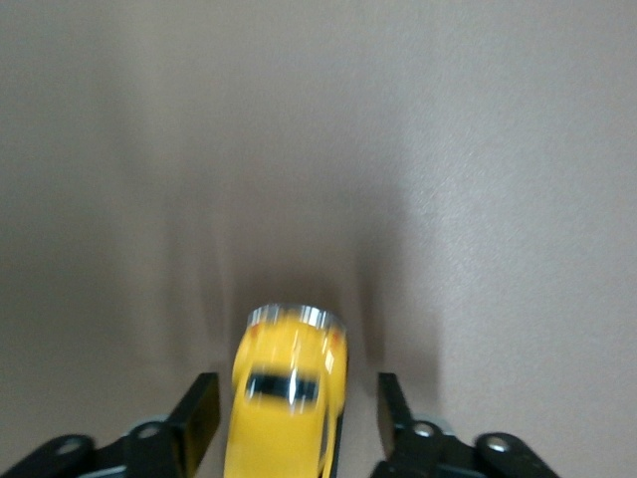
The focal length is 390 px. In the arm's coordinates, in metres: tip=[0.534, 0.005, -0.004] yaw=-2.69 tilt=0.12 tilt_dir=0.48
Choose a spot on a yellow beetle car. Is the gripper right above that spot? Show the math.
Yellow beetle car: pixel (290, 392)
Where the gripper would land: (297, 389)
Error right in the picture: about 0.005 m
Error up in the picture: about 0.017 m
Picture right, in the arm's axes = (cos(yaw), sin(yaw)) = (cos(-2.69), sin(-2.69)) = (-0.900, -0.436)
Picture up, in the arm's axes = (-sin(yaw), cos(yaw)) = (0.436, -0.900)
Move = error right * picture right + error up * picture up = 0.005 * (-0.900, -0.436) + 0.017 * (0.436, -0.900) = (0.003, -0.017) m
Goal = tip + move = (0.534, 0.005) + (0.003, -0.017) = (0.537, -0.012) m
Distance to move = sqrt(0.003^2 + (-0.017)^2) = 0.017 m
Lined up (within 0.02 m)? 0.017 < 0.02, so yes
